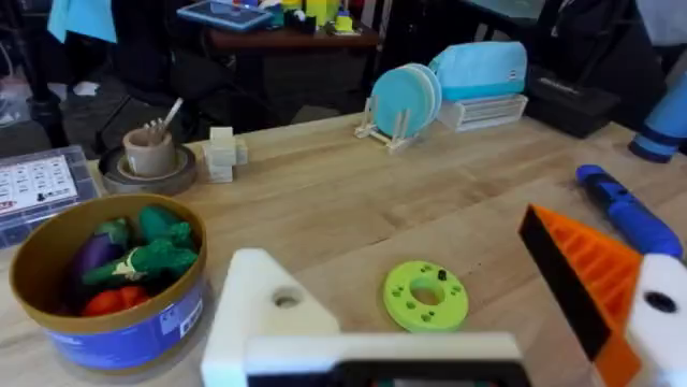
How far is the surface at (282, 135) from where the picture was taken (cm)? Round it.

68 cm.

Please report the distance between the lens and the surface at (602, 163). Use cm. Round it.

72 cm.

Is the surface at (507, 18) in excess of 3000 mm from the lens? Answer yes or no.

No.

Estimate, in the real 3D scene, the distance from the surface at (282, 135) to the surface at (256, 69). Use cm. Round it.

101 cm.

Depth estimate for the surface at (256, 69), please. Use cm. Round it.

157 cm.

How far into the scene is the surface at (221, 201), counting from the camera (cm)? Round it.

52 cm.

